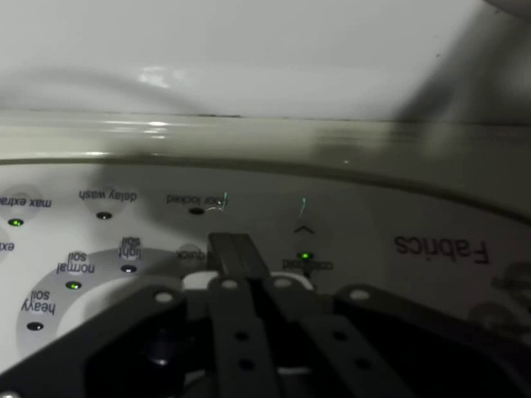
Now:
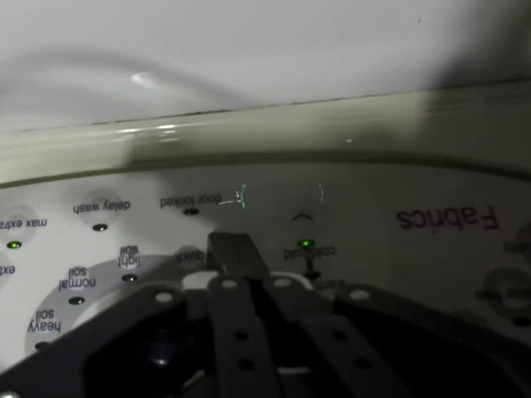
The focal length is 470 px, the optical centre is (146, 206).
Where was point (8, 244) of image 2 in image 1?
[10, 221]
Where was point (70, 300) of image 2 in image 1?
[67, 284]
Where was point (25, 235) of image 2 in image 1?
[27, 214]
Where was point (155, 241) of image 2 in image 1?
[158, 236]
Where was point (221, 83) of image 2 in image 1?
[240, 89]
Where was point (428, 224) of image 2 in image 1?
[423, 252]
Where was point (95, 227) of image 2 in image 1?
[99, 215]
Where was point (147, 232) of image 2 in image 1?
[151, 226]
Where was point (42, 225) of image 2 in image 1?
[45, 206]
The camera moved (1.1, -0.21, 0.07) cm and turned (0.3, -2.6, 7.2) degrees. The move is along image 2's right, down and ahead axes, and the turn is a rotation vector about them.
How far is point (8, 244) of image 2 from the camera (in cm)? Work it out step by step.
Match in image 1: (10, 221)
Lens distortion: small
With the camera's turn undone = (10, 221) rotated by (-0.3, 2.6, -7.2) degrees = (36, 239)
Parallax in x = 36 - 8 = 28 px
Pixels from centre = 36 - 146 = -110 px
Depth = (focal length · move right - pixels from centre · move ahead) / parallax = (470 · 1.1 - (-110) · 0.07) / 28 = (517 - (-7.7)) / 28 = 524.7 / 28 = 18.7 cm
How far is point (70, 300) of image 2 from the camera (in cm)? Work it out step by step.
Match in image 1: (67, 284)
Lens distortion: small
With the camera's turn undone = (67, 284) rotated by (-0.3, 2.6, -7.2) degrees = (99, 294)
Parallax in x = 99 - 70 = 29 px
Pixels from centre = 99 - 146 = -47 px
Depth = (focal length · move right - pixels from centre · move ahead) / parallax = (470 · 1.1 - (-47) · 0.07) / 29 = (517 - (-3.29)) / 29 = 520.29 / 29 = 17.9 cm
